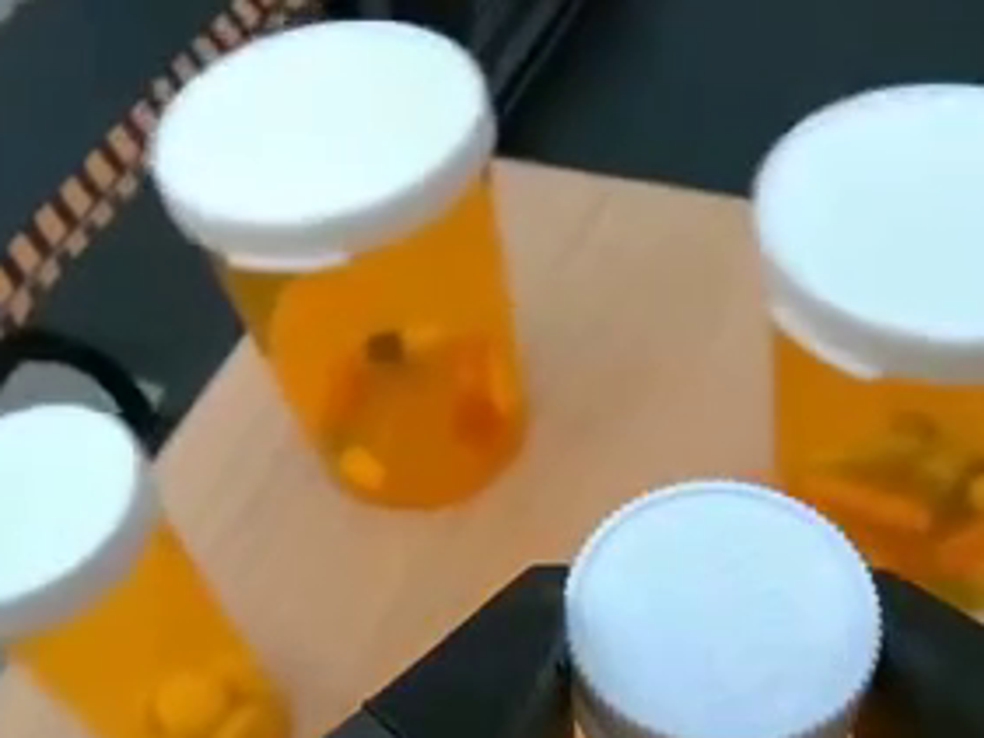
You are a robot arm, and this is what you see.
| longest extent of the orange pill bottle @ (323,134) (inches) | 3 |
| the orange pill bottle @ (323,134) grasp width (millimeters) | 41 |
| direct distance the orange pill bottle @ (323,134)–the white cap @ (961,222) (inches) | 3 |
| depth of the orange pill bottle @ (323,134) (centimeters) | 15 |
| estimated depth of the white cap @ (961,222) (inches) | 5 |
